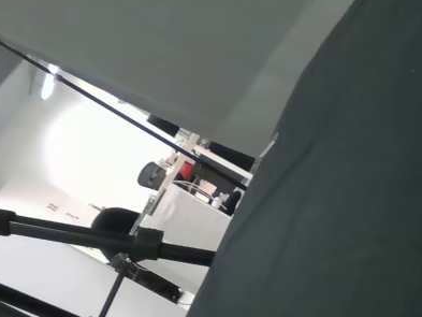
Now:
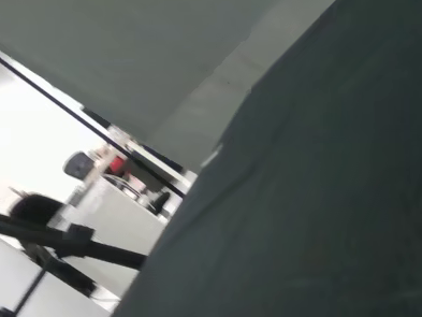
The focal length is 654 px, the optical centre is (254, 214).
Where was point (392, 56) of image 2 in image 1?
out of view
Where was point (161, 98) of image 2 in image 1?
[220, 97]
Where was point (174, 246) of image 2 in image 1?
[240, 238]
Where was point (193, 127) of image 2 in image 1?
[254, 122]
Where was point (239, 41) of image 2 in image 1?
[290, 29]
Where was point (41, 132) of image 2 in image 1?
[112, 147]
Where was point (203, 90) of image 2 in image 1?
[260, 84]
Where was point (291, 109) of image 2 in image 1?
[341, 86]
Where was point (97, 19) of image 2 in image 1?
[149, 29]
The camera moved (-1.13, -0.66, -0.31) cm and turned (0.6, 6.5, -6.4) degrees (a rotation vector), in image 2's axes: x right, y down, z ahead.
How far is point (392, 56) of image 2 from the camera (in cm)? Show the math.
In image 1: out of view, so can't triangulate
Depth: about 43.6 cm
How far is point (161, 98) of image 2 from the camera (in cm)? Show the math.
In image 1: (220, 97)
Lens distortion: small
With the camera's turn undone = (220, 97) rotated by (-0.6, -6.5, 6.4) degrees = (158, 96)
Parallax in x = 158 - 161 = -3 px, too small to triangulate
Depth: about 210.0 cm
